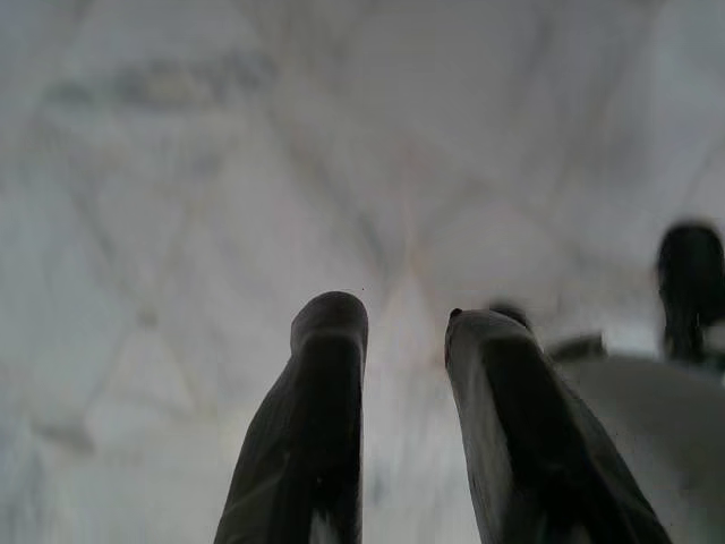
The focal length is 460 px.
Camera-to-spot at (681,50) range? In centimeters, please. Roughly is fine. Around 59 cm
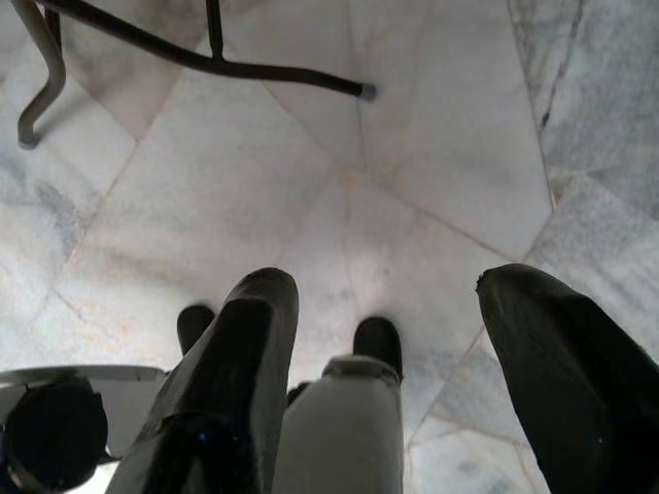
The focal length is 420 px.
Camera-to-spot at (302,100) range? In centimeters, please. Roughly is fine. Around 69 cm
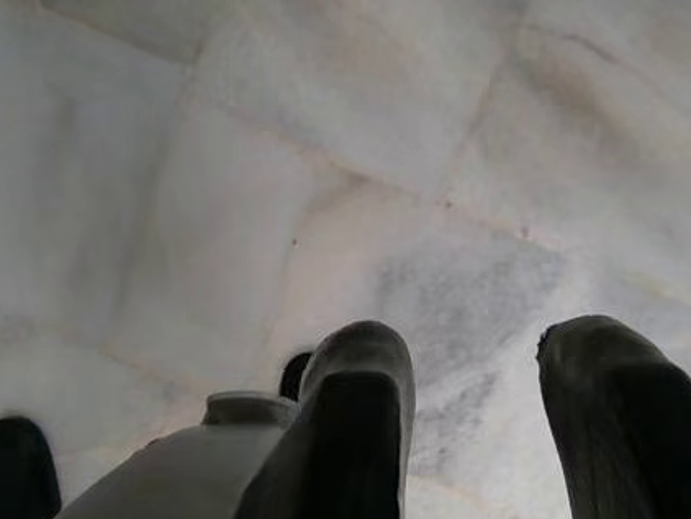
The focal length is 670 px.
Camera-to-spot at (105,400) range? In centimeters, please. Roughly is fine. Around 68 cm
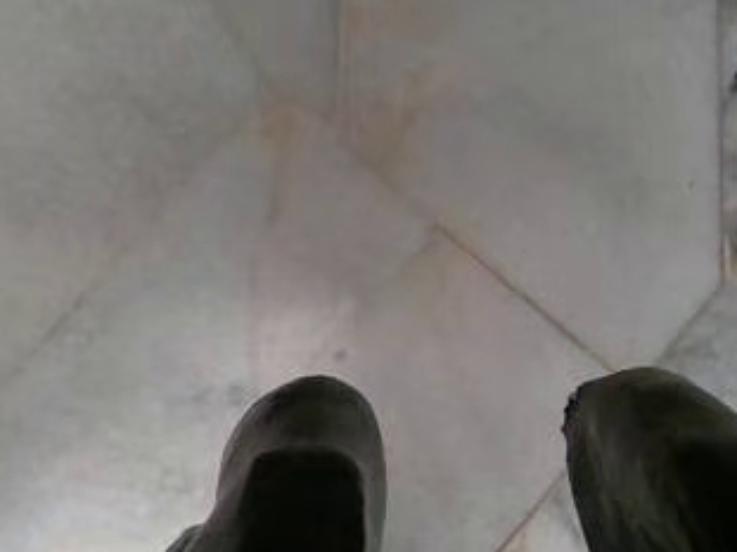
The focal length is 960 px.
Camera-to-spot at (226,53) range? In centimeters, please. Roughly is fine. Around 66 cm
